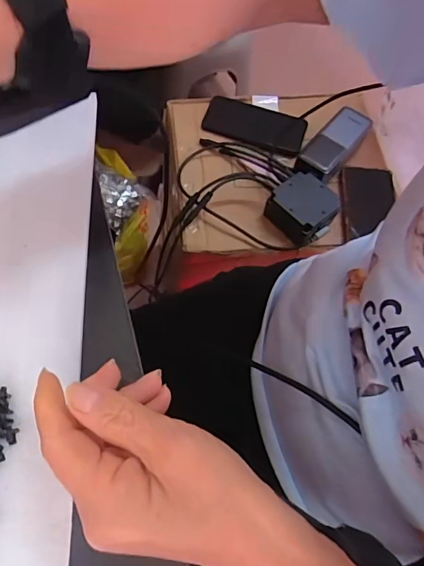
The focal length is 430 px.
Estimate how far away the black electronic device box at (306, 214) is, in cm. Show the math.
Edge pixels: (276, 186), (325, 232)
Actual size ≈ 9.5 cm
Apparent size = √((325 − 276)² + (232 − 186)²) = 67 px
Distance = focal length × actual size ÷ apparent size = 430 × 9.5 ÷ 67 = 61.0 cm
